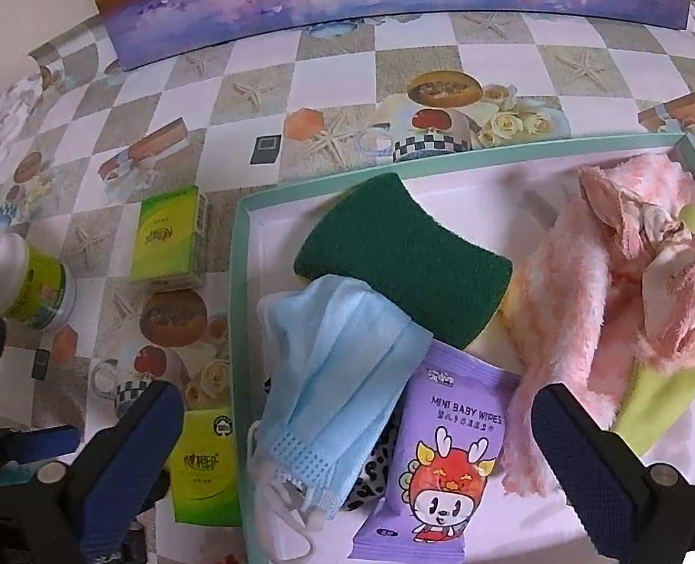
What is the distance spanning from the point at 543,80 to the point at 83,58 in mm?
508

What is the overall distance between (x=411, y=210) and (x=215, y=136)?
17.8 centimetres

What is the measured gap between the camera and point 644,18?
261 mm

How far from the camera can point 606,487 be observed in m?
0.06

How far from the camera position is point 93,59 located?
0.39 metres

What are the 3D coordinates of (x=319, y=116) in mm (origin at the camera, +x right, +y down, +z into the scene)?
(-20, -119, 283)

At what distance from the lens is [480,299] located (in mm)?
186

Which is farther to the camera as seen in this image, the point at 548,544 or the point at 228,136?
the point at 228,136

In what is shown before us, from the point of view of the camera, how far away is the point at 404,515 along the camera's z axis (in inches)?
5.84

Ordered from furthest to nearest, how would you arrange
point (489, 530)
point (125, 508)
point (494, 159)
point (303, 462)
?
point (494, 159) > point (489, 530) > point (303, 462) > point (125, 508)

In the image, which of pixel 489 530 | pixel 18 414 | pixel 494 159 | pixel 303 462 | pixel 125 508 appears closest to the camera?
pixel 125 508

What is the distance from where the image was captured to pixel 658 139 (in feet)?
0.67

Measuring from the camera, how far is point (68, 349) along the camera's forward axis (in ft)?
0.85

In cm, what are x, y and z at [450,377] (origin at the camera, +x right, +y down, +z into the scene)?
(4.5, 4.2, 17.5)

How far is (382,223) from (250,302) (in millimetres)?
84

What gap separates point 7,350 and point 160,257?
19.8 cm

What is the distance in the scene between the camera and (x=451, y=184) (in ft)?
0.77

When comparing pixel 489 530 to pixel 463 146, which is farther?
pixel 463 146

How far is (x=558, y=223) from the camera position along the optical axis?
0.640 ft

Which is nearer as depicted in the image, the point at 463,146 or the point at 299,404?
the point at 299,404

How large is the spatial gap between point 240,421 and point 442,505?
10.2cm

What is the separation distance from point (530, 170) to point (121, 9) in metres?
0.40

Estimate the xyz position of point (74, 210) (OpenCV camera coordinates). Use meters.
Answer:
(-0.240, -0.060, 0.307)
